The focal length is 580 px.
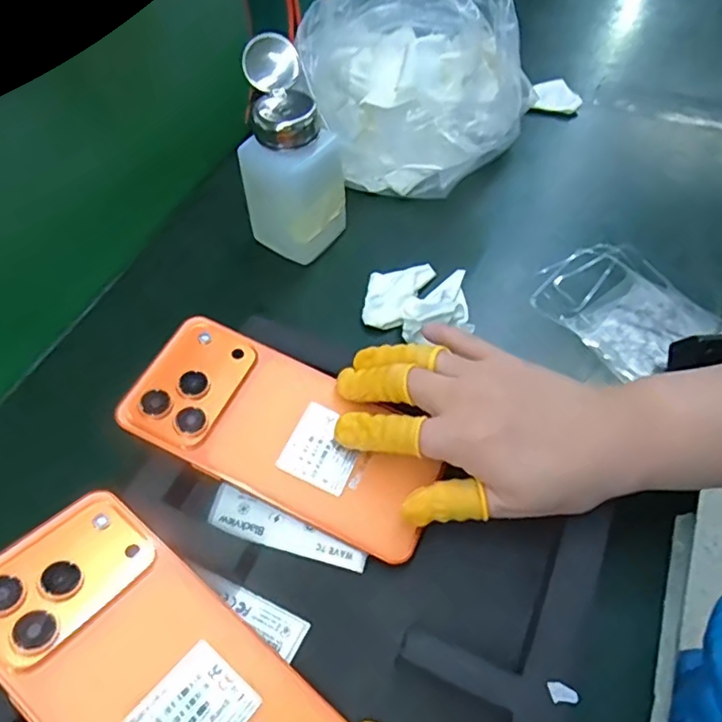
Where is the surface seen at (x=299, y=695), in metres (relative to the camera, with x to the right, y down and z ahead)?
(-0.026, 0.140, 0.242)

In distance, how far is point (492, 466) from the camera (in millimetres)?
259

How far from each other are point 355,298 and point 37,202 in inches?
47.89

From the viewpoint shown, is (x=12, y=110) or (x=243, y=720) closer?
(x=243, y=720)

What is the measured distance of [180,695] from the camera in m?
0.228

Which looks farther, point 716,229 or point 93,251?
point 93,251

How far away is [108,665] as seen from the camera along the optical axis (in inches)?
8.99

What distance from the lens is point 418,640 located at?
24.7 cm

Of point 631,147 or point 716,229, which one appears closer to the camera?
point 716,229

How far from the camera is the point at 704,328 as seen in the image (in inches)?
14.61

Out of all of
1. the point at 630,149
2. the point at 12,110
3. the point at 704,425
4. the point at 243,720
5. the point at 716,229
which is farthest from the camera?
the point at 12,110

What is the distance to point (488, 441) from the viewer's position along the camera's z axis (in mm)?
259

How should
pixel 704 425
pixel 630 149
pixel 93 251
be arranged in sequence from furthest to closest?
pixel 93 251, pixel 630 149, pixel 704 425

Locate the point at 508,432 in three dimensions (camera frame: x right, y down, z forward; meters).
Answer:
(0.065, 0.032, 0.256)

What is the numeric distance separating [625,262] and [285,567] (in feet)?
1.002

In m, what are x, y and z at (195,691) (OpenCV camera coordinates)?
(-0.066, 0.132, 0.230)

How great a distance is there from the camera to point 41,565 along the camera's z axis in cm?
23.9

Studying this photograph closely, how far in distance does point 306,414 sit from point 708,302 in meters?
0.276

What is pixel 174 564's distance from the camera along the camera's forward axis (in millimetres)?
262

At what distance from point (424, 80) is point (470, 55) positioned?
0.035m

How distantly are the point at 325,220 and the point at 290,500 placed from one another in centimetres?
19.8

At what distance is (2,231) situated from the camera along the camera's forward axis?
1286 millimetres

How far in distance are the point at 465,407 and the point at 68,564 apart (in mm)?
184
